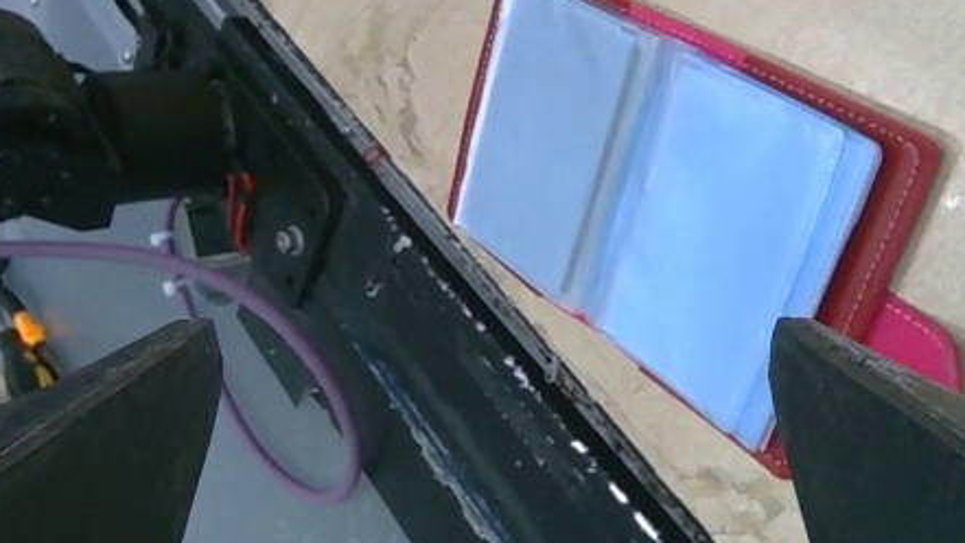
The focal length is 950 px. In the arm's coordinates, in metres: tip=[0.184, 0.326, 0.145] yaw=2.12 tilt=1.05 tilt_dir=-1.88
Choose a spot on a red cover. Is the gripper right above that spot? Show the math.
Red cover: at (911, 149)
Where the gripper would land: (881, 251)
Error right in the image: about 0.006 m
Error up in the image: about 0.025 m
Image right, in the arm's axes = (cos(yaw), sin(yaw)) = (cos(2.12), sin(2.12)) = (-0.522, 0.853)
Image up, in the arm's axes = (-sin(yaw), cos(yaw)) = (-0.853, -0.522)
Move = error right * image right + error up * image up = 0.006 * (-0.522, 0.853) + 0.025 * (-0.853, -0.522) = (-0.024, -0.008) m
New position = tip + move = (0.184, 0.326) + (-0.024, -0.008) = (0.160, 0.318) m
Distance to move = sqrt((-0.024)^2 + (-0.008)^2) = 0.025 m
Lined up (within 0.02 m)? 0.025 >= 0.02, so no
